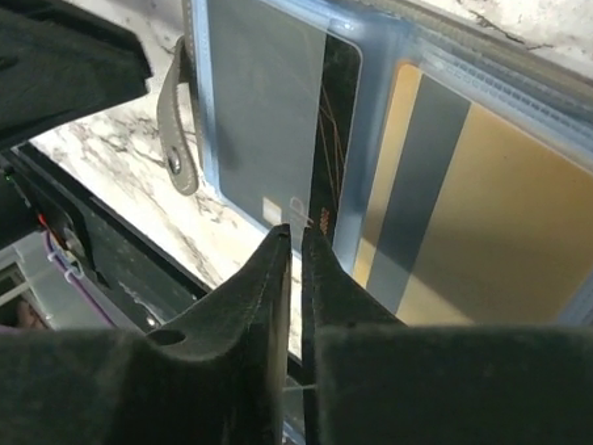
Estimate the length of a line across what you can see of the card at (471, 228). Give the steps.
True span: about 5.4 cm
Edges: (376, 173), (576, 290)
Span in pixels = sqrt((576 - 376)^2 + (290 - 173)^2) = 232 px
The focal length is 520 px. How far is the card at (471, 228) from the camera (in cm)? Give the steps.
Distance from the camera = focal length * true span / span in pixels = 520 * 5.4 / 232 = 12.1 cm
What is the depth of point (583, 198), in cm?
10.0
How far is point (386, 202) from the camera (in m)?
0.139
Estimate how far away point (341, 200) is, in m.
0.151
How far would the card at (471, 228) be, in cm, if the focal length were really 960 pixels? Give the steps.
Distance from the camera = focal length * true span / span in pixels = 960 * 5.4 / 232 = 22.3 cm
